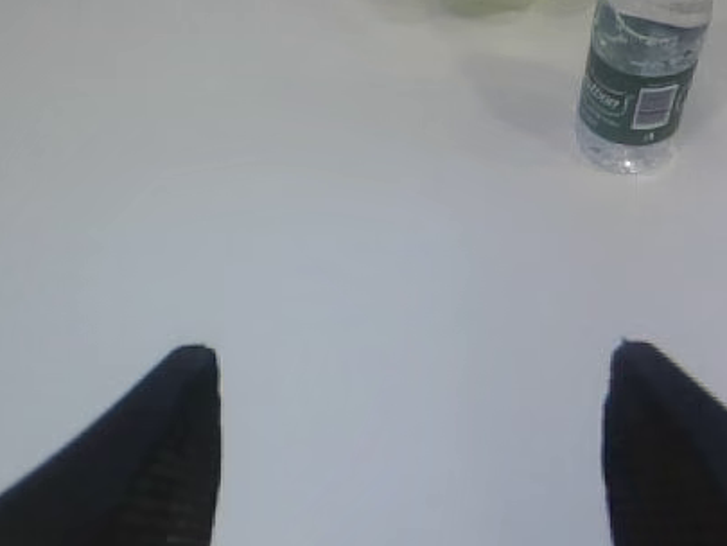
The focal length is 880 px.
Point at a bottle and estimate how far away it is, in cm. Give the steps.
Pixel: (647, 44)
Endpoints: (598, 4), (705, 35)
Apparent size = sqrt((705 - 598)^2 + (35 - 4)^2) = 111 px
Actual size: about 5.8 cm
Distance from the camera = focal length * actual size / apparent size = 880 * 5.8 / 111 = 46.0 cm
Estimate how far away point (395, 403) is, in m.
0.437
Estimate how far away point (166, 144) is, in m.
0.561
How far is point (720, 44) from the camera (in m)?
0.606
